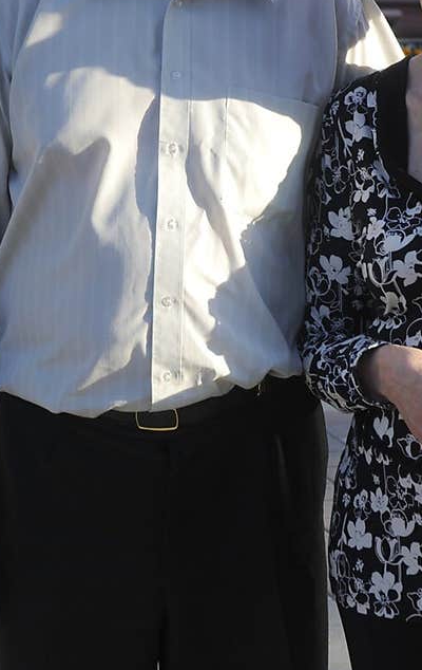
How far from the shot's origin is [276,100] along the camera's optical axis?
289cm

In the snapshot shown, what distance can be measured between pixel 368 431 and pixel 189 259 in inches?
13.8

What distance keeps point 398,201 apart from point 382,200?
1.0 inches

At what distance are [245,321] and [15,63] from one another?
497mm

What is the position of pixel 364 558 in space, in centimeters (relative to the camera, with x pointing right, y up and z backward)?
(22, -31, -279)

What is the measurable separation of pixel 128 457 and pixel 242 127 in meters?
0.50

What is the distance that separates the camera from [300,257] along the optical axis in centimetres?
295

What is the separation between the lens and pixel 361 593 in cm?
280

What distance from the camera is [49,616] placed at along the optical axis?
2.93 meters

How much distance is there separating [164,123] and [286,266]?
0.92 ft

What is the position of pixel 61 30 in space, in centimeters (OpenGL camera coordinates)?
(-21, 44, -286)

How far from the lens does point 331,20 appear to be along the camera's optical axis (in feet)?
9.77

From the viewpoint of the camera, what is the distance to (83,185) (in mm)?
2837

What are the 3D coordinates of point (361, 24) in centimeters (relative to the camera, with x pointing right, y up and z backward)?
(23, 47, -300)

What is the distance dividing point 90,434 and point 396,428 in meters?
0.45

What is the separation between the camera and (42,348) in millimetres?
2883

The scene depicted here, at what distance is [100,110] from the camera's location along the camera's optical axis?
112 inches

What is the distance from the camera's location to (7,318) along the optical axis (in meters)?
2.95
